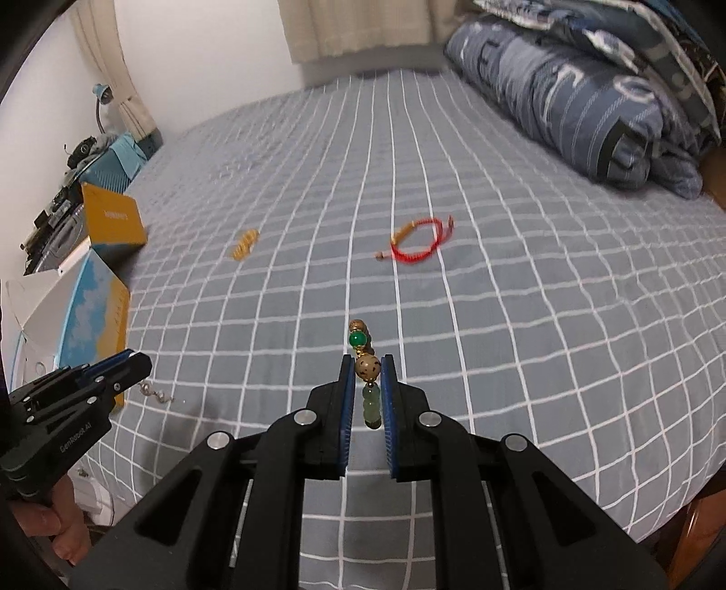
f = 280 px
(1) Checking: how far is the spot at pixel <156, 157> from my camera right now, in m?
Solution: approx. 0.900 m
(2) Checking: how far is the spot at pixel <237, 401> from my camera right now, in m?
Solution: approx. 0.225 m
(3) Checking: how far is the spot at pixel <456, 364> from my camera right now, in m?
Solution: approx. 0.219 m
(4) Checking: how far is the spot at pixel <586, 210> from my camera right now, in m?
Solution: approx. 0.289 m
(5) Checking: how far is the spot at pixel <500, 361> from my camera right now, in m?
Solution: approx. 0.212 m
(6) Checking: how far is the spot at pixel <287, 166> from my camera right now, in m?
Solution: approx. 0.543 m
